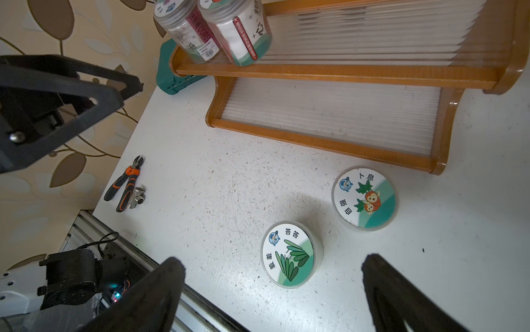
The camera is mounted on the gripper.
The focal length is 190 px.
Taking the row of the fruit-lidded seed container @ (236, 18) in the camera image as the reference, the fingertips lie below it.
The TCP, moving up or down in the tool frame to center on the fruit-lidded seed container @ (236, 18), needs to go 5in up.
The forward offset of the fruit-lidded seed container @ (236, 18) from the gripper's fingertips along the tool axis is 9in.
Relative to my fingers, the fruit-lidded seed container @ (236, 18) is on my left.
